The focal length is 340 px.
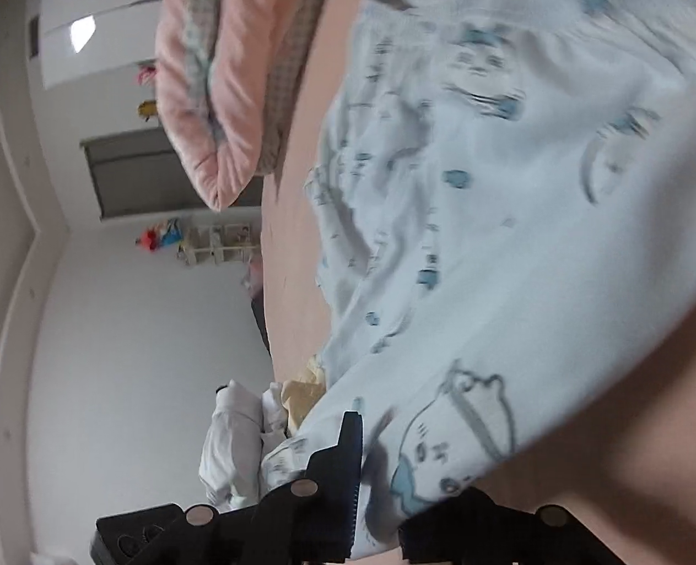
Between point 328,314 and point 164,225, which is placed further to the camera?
point 164,225

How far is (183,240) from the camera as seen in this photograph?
2.476 metres

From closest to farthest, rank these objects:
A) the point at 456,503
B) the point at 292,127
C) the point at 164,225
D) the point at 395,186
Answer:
the point at 456,503 → the point at 395,186 → the point at 292,127 → the point at 164,225

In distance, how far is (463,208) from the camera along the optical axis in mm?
128

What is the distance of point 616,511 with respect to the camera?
2.22 inches

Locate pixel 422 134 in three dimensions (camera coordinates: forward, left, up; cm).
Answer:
(15.3, -3.5, 7.4)

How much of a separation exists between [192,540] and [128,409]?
2239 mm

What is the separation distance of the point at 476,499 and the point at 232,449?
0.291 metres

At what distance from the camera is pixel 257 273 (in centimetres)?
230.7

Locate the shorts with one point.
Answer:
(517, 199)

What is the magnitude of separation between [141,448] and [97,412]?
413 millimetres

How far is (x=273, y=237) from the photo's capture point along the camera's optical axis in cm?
96.8

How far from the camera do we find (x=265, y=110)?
73.3 centimetres

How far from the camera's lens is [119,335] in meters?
1.957

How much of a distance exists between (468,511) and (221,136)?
2.797 ft

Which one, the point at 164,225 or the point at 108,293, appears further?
the point at 164,225

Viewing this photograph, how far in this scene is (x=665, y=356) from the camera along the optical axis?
5.4 cm

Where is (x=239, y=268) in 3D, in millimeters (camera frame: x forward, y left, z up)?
(2509, 828, 123)
